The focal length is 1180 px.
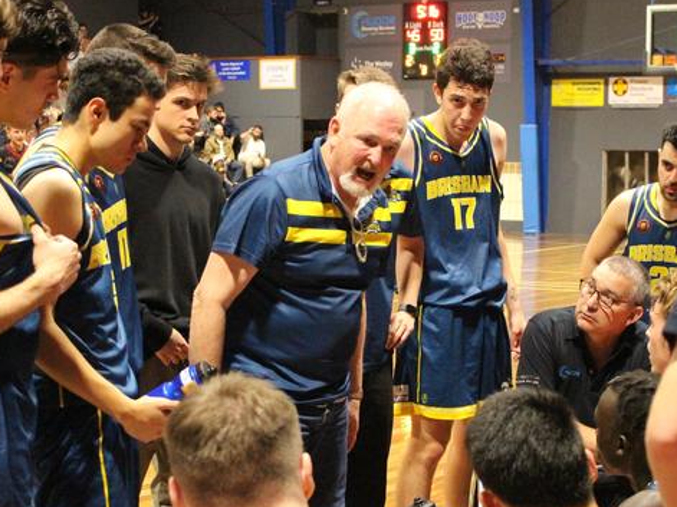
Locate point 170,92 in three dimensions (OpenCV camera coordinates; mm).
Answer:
(-618, -592, 4369)

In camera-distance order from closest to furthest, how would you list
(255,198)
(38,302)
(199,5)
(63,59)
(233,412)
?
(233,412), (38,302), (63,59), (255,198), (199,5)

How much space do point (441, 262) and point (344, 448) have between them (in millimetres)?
1414

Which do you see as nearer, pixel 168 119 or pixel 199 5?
pixel 168 119

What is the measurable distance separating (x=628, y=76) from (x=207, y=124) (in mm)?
7255

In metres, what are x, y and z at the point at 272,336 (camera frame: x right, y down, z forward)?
(-0.21, 0.26, 3.69)

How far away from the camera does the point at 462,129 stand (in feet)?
17.0

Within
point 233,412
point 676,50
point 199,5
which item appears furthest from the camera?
point 199,5

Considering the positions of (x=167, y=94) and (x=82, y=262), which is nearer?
(x=82, y=262)

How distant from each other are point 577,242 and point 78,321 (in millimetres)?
17149

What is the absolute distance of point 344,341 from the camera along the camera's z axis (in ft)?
12.4

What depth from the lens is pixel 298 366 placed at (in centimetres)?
371

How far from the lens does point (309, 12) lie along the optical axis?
23.5 metres

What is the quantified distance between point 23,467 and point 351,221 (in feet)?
4.80

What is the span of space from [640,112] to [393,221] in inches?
653

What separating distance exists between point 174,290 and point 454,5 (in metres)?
18.0

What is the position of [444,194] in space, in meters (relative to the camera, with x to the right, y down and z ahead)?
(0.47, -0.26, 5.17)

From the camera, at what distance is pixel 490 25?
2124 centimetres

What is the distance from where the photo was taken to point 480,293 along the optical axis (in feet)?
17.0

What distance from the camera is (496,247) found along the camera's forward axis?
527 cm

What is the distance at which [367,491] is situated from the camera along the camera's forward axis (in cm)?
490

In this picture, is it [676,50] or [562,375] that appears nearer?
[562,375]

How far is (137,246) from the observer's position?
14.1ft
